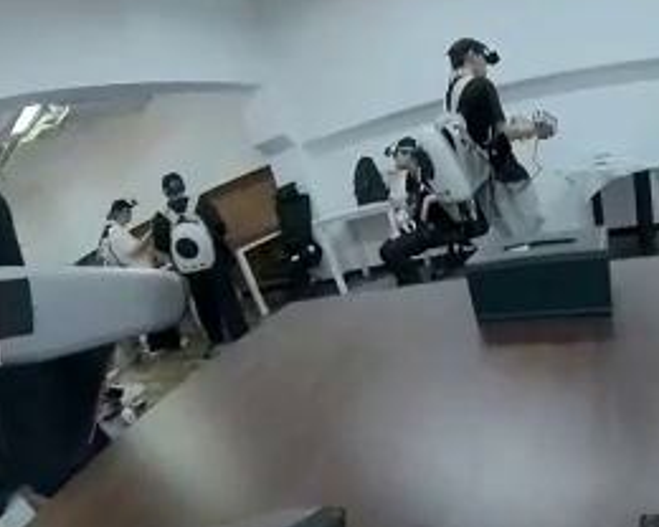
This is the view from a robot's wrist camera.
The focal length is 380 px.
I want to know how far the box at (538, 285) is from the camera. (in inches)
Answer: 18.0 in.
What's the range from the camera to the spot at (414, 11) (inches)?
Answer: 108.6 in.
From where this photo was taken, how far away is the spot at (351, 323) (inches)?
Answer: 30.5 in.
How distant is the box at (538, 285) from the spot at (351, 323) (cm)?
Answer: 40.3 cm.
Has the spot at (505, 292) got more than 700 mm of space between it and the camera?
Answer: No.
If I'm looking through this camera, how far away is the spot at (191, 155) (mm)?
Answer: 4304 mm.
